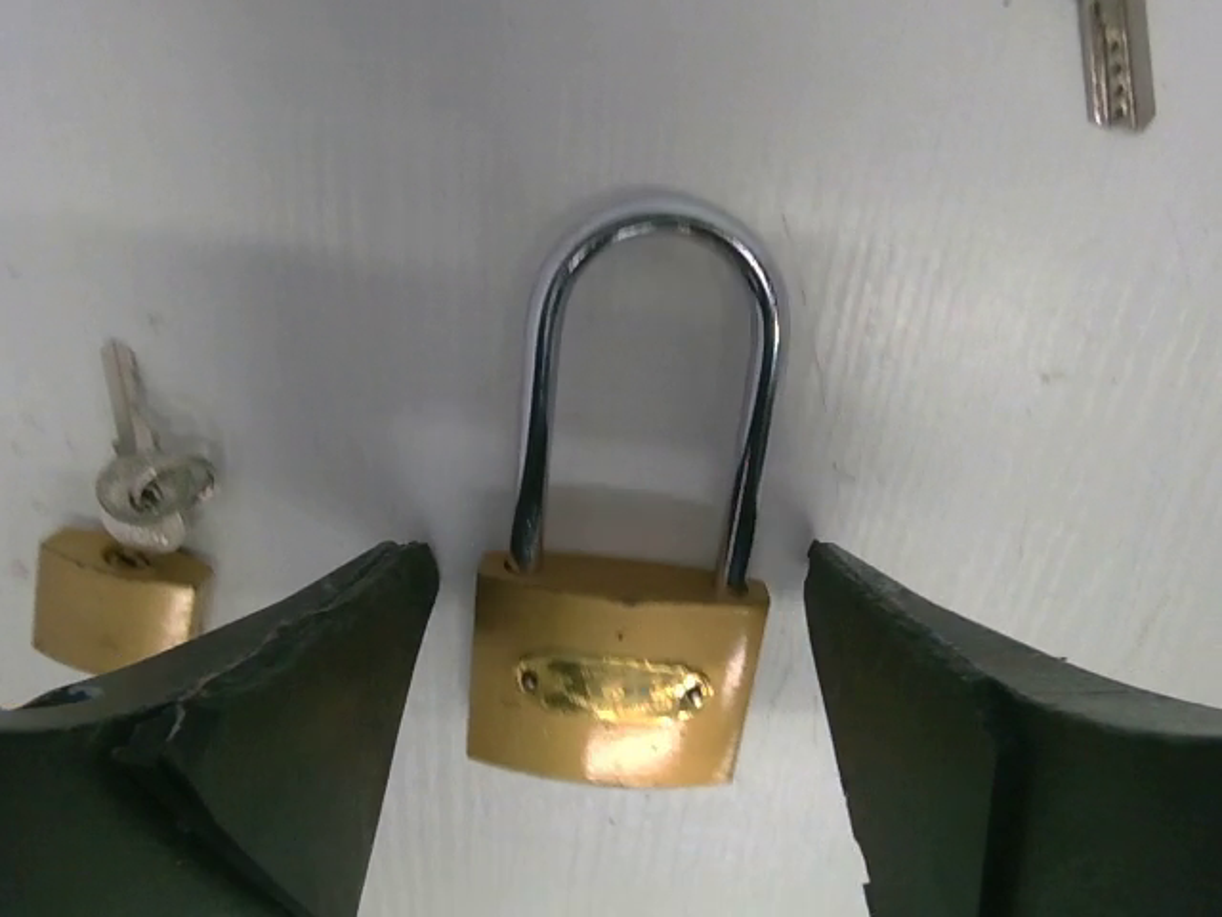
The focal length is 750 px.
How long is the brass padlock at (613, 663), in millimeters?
113 mm
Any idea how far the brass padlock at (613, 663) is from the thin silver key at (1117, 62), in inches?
5.3 in
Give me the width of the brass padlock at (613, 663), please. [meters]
0.046 m
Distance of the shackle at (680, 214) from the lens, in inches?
5.1 in
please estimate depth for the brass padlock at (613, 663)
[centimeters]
14.4 cm
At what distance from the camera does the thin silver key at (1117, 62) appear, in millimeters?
121 mm
